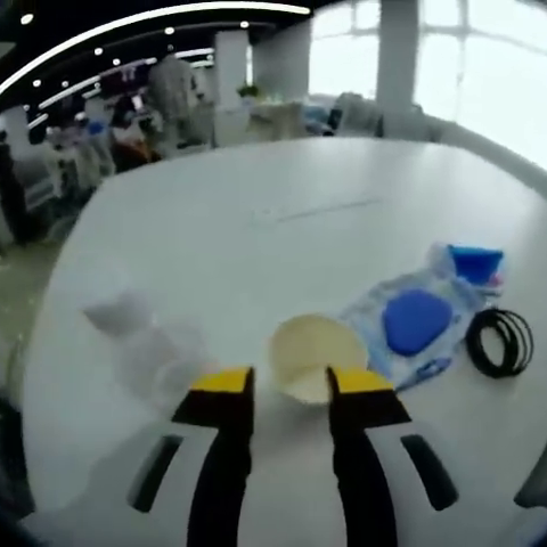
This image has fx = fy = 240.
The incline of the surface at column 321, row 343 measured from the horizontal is 8°.
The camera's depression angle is 44°.
